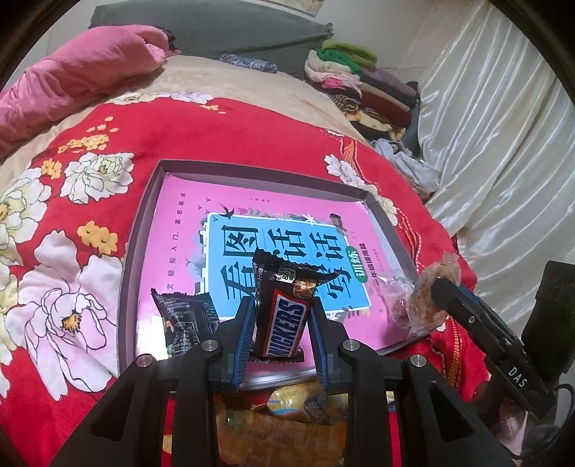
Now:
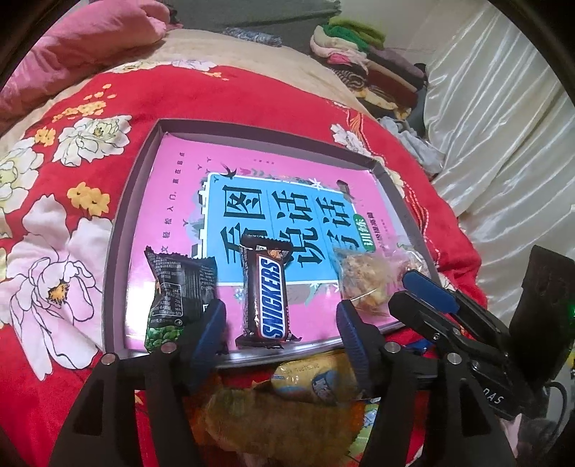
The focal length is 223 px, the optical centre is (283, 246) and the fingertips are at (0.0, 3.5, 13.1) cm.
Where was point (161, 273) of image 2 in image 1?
[174, 314]
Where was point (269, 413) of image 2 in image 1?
[266, 430]
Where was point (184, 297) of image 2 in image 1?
[198, 332]
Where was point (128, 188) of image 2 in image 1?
[135, 230]
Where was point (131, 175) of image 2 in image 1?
[137, 217]
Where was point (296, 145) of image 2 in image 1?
[290, 182]
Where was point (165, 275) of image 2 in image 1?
[178, 315]
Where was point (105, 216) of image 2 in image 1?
[114, 254]
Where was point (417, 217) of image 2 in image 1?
[410, 244]
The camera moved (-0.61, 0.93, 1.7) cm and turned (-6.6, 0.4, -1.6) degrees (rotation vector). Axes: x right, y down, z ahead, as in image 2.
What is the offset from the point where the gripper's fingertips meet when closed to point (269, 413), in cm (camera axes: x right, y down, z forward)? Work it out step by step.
Match in image 1: (266, 430)
Lens distortion: too large to triangulate
Depth ≈ 9.0 cm
Right of the camera ≈ -0.7 cm
Down from the camera ≈ 8.5 cm
From the fingertips = (right, down, depth) − fingertips = (-0.7, 8.5, 9.0) − (0.0, 3.5, 13.1) = (-0.7, 5.0, -4.1) cm
Would the fingertips close on that exact spot? no
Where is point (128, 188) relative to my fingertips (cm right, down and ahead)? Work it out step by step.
Match in image 1: (135, 230)
Lens distortion: too large to triangulate
Depth ≈ 13.3 cm
Right of the camera ≈ -11.6 cm
Down from the camera ≈ -4.3 cm
From the fingertips = (right, down, depth) − fingertips = (-11.6, -4.3, 13.3) − (0.0, 3.5, 13.1) = (-11.6, -7.8, 0.2) cm
Would the fingertips close on that exact spot? no
